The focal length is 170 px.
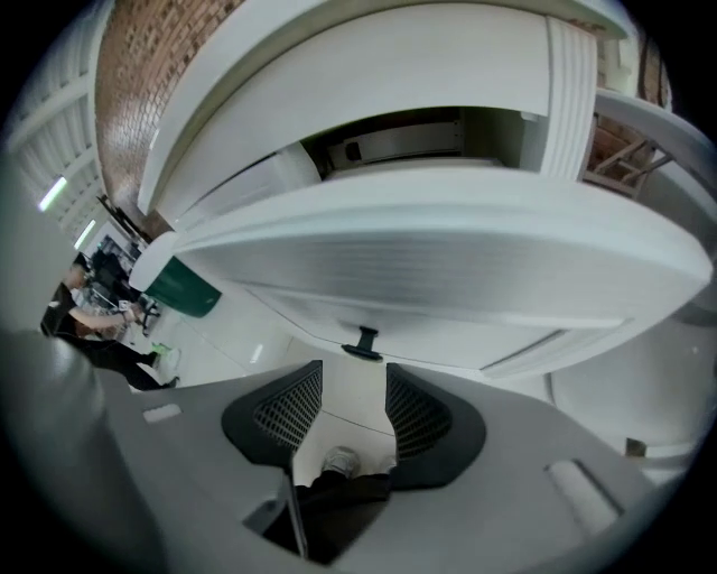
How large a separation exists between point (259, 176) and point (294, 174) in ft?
0.204

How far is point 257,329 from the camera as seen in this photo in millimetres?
824

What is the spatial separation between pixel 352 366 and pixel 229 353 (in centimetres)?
79.0

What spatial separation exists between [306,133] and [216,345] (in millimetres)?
1287

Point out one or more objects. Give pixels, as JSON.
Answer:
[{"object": "small black handle", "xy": [362, 343]}]

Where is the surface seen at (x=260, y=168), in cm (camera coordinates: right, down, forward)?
(-13.6, -15.7, 19.1)

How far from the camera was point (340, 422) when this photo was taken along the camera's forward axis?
456 millimetres

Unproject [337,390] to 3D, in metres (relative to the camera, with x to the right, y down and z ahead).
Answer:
(-0.071, 0.375, 0.518)

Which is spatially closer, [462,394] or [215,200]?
[462,394]

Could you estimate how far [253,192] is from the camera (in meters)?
0.229

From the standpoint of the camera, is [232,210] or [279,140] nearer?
[279,140]

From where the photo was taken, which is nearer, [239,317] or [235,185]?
[235,185]

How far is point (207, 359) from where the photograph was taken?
846mm

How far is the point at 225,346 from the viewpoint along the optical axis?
0.844m

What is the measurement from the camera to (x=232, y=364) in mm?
749

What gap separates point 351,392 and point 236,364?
0.678 meters

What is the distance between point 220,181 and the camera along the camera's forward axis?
8.63 inches

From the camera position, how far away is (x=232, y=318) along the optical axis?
0.959 metres
